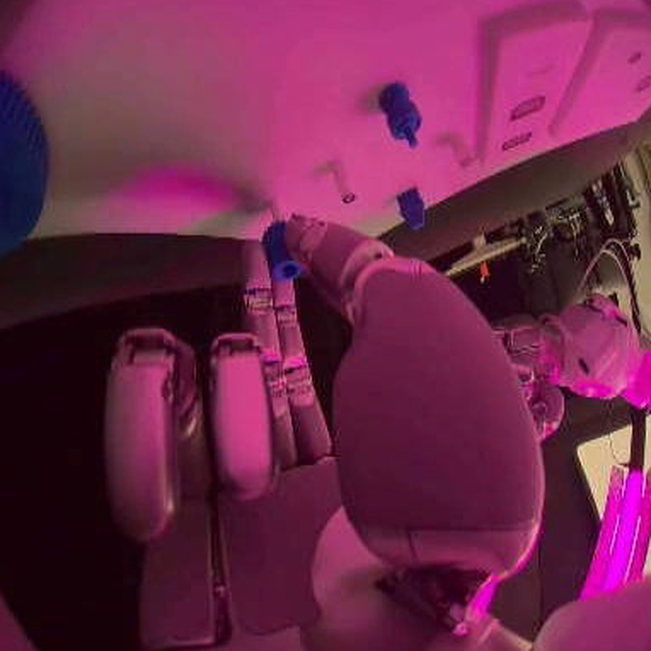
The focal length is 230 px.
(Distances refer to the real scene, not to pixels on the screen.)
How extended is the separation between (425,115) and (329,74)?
58 mm

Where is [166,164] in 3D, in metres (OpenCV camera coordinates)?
(-0.061, -0.049, 0.068)

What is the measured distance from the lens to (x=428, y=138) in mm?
109

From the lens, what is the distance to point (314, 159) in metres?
0.103

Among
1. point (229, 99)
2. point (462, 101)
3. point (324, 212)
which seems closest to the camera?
point (229, 99)

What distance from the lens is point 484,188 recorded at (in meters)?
0.201

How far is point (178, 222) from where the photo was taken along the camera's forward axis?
10.1cm

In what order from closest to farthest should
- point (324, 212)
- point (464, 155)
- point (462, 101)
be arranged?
point (462, 101), point (464, 155), point (324, 212)

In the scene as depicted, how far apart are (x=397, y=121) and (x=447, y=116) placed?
0.151ft

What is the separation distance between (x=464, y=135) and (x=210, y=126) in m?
0.141

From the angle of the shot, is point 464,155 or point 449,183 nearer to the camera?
point 464,155

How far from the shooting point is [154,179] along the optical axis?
0.070 metres

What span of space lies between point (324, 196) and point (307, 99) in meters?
0.070

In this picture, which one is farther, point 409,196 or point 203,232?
point 409,196

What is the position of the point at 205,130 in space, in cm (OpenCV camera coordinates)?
(-4.3, -5.5, 6.4)

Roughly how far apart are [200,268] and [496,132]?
0.233 m

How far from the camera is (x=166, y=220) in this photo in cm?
9.5

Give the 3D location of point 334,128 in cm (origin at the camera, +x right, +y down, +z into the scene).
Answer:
(0.4, -7.0, 8.7)

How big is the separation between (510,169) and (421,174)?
119 mm

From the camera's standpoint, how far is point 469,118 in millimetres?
95

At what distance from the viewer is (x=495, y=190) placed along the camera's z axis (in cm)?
21.2

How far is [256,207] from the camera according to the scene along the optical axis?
12.1 cm
